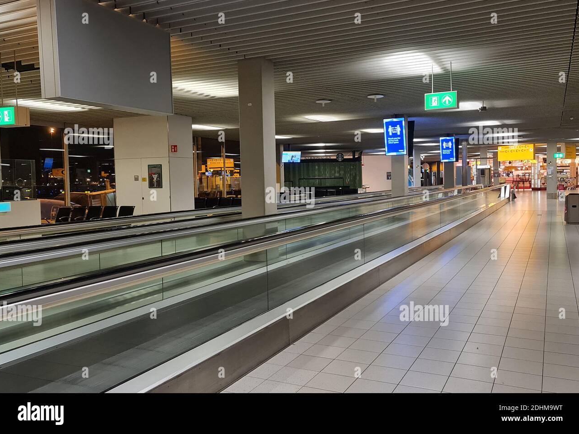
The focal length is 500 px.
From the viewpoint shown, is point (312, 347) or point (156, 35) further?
point (156, 35)

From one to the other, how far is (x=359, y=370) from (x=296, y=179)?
104 ft

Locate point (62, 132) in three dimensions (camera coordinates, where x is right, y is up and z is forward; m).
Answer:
(-7.53, 2.80, 16.54)

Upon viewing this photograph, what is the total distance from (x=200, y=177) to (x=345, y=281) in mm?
17204

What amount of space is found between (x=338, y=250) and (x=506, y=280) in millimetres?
2707

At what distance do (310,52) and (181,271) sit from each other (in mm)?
5577

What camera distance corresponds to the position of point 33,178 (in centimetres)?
1145

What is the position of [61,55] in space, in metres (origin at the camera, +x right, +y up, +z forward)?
(-2.33, 1.66, 5.10)

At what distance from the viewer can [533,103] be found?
13.7 meters

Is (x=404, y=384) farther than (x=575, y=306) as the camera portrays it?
No

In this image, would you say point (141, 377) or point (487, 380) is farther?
point (487, 380)

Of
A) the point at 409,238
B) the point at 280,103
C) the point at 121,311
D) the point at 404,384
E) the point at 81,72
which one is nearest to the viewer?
the point at 121,311

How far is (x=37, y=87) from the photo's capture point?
10265 mm

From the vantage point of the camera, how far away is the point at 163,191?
14.3 m

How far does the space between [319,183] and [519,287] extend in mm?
28701

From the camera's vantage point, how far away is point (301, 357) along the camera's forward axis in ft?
14.0

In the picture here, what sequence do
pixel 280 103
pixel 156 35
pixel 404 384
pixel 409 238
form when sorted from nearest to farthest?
pixel 404 384 → pixel 156 35 → pixel 409 238 → pixel 280 103

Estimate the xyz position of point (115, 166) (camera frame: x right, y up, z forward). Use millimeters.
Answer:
(-5354, 1541, 15304)

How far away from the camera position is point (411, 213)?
9294mm

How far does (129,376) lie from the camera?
296 cm

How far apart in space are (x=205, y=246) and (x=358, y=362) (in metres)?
3.37

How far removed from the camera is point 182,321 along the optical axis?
11.4 ft

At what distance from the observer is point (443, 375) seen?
3786 mm
